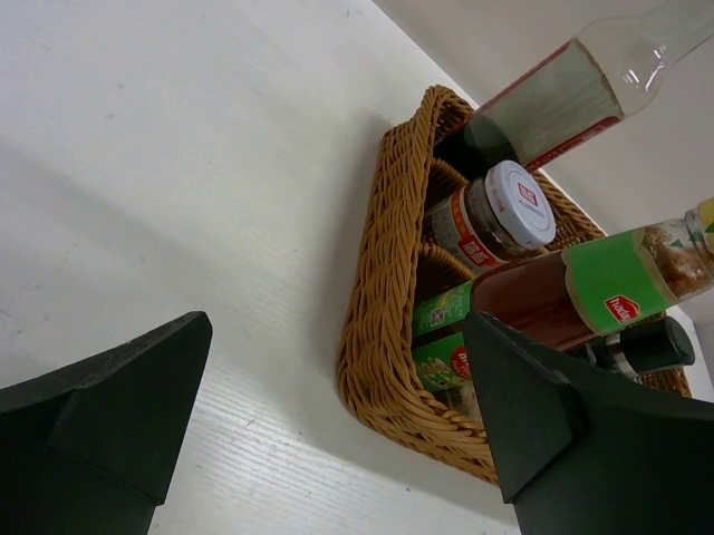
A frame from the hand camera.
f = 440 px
- Is the spot at pixel (531,450) in front of the spot at pixel (145,109), as seen from the camera?
- yes
- Which is the more faraway one, the spot at pixel (696,142) or the spot at pixel (604,498)?
- the spot at pixel (696,142)
- Estimate depth: the spot at pixel (107,48).
- 10.1 in
